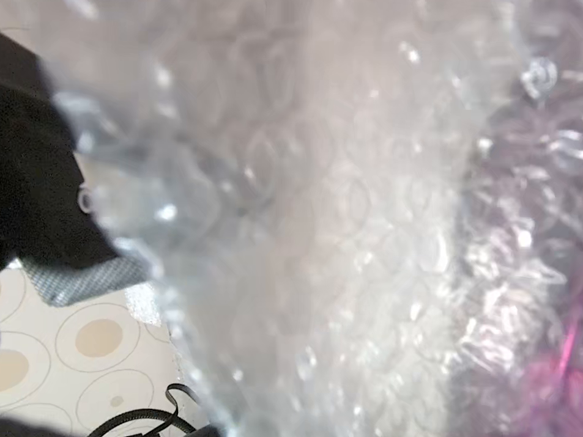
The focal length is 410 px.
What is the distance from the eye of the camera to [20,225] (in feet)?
0.438

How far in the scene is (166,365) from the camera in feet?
2.451

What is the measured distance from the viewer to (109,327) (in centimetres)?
69.0

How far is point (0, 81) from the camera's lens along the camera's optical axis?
4.45 inches

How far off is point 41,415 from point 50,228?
0.669 metres

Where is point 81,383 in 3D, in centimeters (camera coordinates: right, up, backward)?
(-30.1, -23.3, -69.1)

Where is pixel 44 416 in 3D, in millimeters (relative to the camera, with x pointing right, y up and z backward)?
(-345, -271, -680)

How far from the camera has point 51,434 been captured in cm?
5.3

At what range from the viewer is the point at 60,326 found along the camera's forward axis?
0.660 m

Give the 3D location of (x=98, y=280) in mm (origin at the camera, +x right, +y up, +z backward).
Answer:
(-55, -18, -138)

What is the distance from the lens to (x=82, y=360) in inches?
26.89

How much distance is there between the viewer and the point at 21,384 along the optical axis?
2.156 feet

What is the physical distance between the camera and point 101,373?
700mm
